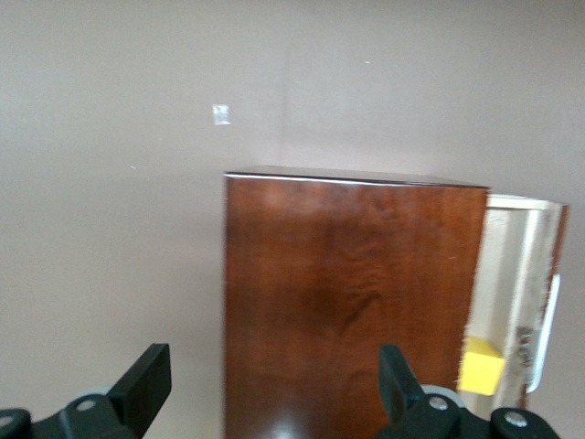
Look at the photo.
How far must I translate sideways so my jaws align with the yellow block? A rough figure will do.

Right by 23 cm.

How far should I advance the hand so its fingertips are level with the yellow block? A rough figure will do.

24 cm.

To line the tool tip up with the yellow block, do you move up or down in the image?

Down.

